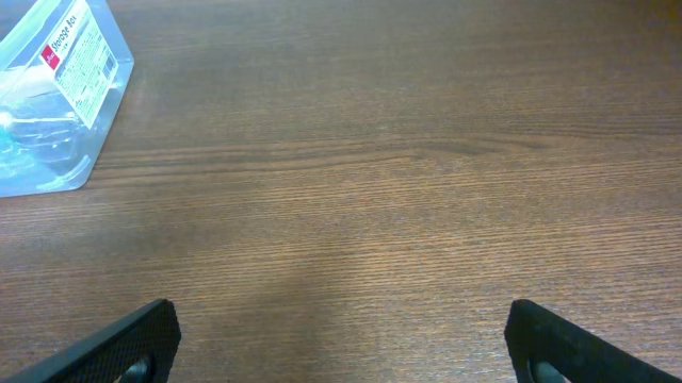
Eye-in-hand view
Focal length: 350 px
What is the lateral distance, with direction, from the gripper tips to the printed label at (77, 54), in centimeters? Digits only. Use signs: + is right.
-18.4
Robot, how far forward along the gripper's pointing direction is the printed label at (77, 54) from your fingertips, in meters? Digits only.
0.184
